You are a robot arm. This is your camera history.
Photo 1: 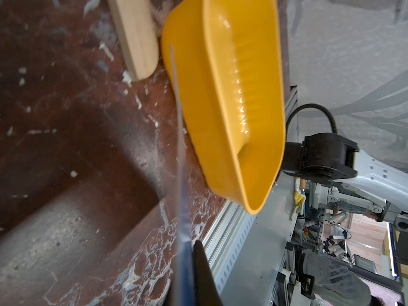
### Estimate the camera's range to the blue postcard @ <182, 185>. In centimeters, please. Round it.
21

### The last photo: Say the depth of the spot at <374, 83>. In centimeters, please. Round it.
52

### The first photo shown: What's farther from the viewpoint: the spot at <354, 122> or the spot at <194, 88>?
spot at <354, 122>

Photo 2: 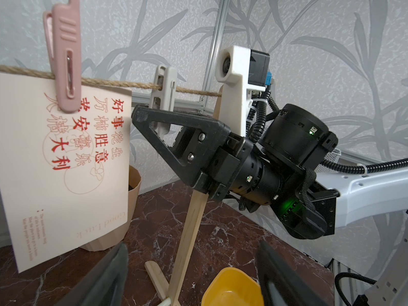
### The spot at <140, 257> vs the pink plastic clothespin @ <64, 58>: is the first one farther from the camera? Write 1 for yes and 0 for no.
1

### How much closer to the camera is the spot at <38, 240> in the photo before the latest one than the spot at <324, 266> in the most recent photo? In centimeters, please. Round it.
61

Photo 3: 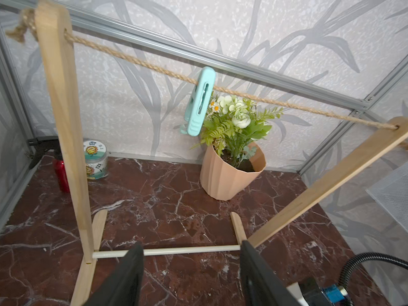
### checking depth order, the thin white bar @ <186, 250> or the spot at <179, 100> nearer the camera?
thin white bar @ <186, 250>

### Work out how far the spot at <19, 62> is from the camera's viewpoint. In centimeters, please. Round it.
39

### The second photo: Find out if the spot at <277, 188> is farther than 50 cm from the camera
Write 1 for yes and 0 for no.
0

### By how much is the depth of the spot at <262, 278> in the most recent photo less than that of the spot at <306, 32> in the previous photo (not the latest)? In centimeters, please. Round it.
58

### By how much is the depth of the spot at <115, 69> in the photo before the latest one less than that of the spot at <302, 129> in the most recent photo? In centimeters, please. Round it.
28

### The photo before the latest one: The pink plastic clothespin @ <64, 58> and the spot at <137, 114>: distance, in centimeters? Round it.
6

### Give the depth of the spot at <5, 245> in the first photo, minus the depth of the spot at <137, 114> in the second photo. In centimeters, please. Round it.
-5

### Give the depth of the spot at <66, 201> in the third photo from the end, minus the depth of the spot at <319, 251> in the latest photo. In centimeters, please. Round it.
-54

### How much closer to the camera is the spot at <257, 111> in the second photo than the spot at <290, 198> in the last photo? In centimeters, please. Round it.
59

